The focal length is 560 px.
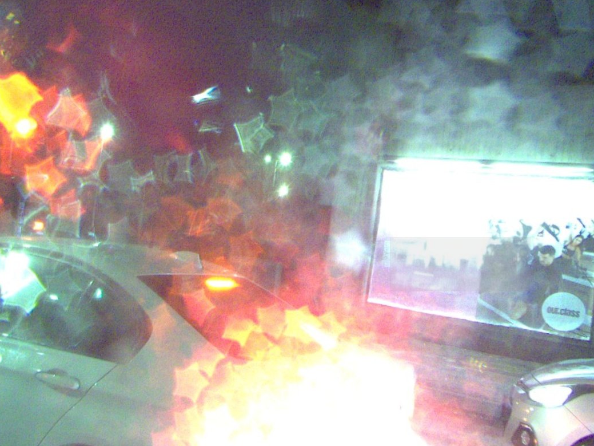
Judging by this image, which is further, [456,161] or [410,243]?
[410,243]

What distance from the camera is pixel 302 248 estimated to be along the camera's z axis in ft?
49.4

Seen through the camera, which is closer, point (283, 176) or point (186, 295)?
point (186, 295)

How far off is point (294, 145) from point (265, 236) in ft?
69.1

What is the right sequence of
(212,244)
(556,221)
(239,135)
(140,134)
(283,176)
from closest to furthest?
(556,221) < (212,244) < (140,134) < (283,176) < (239,135)

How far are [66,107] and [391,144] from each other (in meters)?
55.5

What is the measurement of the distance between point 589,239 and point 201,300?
8.87 meters

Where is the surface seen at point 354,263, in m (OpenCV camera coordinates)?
(1.09, 0.77, 11.40)

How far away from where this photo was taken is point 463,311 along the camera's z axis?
10.5 m

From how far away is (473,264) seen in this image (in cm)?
1053

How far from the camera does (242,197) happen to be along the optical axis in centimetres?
3713

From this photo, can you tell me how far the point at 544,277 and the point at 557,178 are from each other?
1.60 m

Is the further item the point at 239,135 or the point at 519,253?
the point at 239,135

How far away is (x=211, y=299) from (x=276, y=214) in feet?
48.6

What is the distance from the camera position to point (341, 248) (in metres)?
11.5

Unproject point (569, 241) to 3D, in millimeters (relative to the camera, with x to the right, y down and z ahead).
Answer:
(4396, 316, 10105)

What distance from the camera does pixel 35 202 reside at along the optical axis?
11796mm

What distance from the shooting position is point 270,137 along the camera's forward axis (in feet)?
119

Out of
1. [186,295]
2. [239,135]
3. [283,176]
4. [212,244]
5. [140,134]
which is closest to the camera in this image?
[186,295]

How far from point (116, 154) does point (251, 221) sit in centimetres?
5964

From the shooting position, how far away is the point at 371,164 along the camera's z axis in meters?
11.4

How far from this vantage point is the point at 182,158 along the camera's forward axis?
27612 millimetres

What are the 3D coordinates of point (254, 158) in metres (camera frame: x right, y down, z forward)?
(-2.96, -4.12, 38.05)
